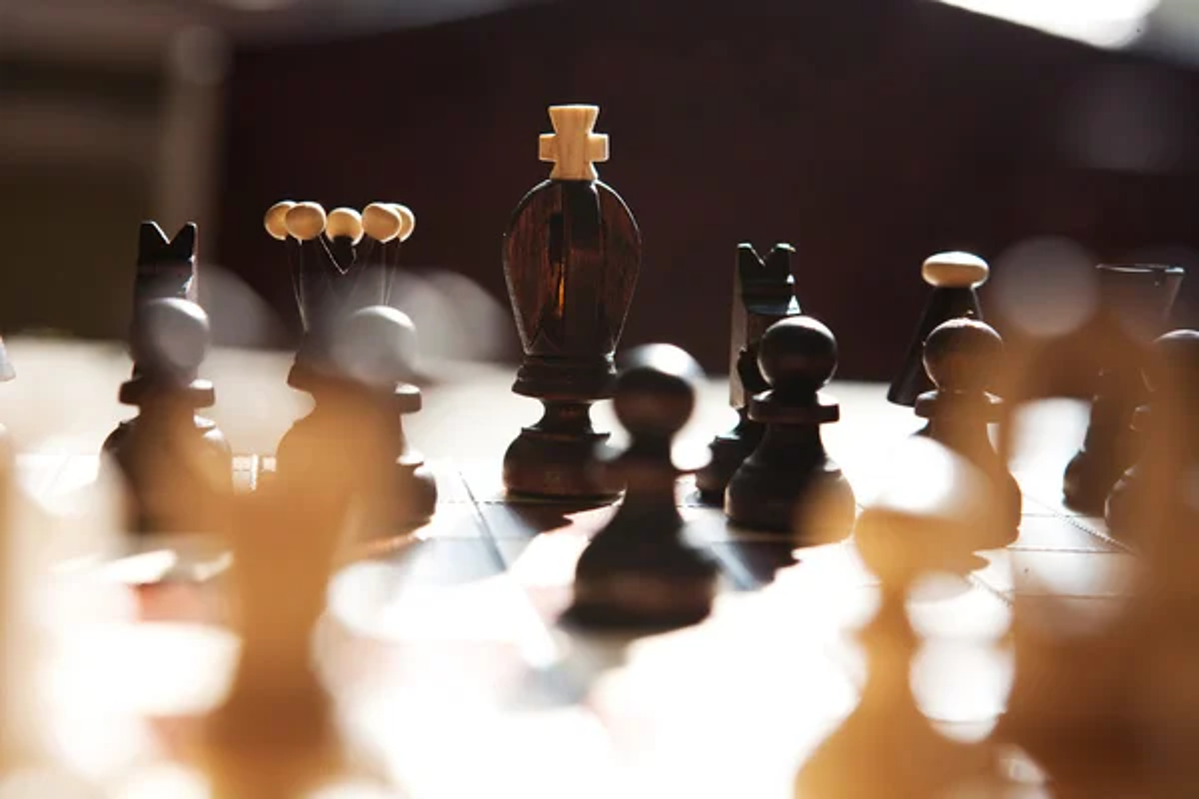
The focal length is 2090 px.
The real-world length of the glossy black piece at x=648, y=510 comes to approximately 51 mm.
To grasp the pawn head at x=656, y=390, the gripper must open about 17 mm.
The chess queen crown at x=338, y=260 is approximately 36 mm in width.
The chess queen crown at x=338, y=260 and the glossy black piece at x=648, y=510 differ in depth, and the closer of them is the glossy black piece.
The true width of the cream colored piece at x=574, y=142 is 16 mm.
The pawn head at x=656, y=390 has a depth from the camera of 372 mm.
